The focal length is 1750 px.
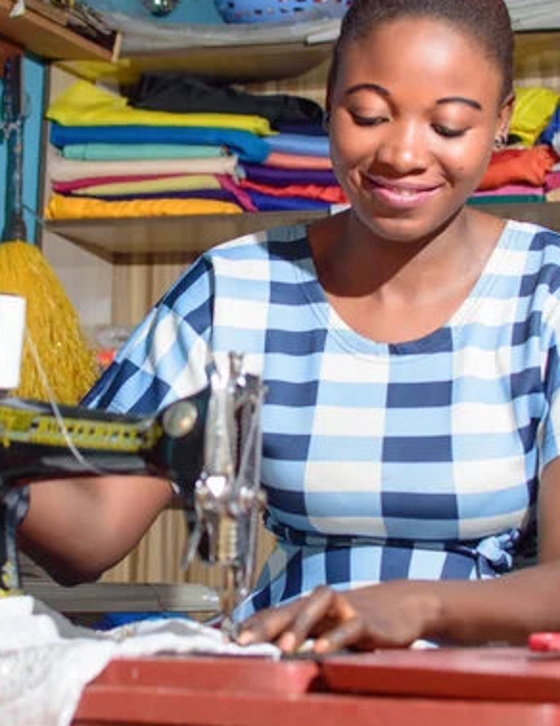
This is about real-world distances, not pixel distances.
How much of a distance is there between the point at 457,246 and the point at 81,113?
202cm

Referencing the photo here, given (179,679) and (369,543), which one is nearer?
(179,679)

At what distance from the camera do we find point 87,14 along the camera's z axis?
3.45 m

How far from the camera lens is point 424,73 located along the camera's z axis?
1.60 metres

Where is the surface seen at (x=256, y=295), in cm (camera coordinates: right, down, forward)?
(-2, -7, 179)

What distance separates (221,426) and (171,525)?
2.47 m

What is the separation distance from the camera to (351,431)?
1.68 metres

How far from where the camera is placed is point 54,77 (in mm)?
3654

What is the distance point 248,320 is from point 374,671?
83 cm

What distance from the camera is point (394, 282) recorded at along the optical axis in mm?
1758

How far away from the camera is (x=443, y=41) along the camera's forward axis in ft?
5.28

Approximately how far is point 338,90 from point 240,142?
196 cm

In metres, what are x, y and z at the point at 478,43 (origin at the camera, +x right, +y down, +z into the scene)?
(0.18, -0.30, 1.63)

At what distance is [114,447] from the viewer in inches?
51.6

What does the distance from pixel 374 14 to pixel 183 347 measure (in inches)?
15.3

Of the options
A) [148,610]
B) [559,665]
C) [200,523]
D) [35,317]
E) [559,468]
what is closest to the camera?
[559,665]

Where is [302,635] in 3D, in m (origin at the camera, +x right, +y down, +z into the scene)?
(0.01, 0.18, 1.16)

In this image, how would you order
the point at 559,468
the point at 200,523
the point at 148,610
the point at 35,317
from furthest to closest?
the point at 35,317
the point at 148,610
the point at 559,468
the point at 200,523

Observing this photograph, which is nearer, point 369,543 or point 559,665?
point 559,665

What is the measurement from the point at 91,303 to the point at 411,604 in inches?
103

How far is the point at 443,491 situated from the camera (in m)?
1.64

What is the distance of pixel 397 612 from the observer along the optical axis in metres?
1.29

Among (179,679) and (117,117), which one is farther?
(117,117)
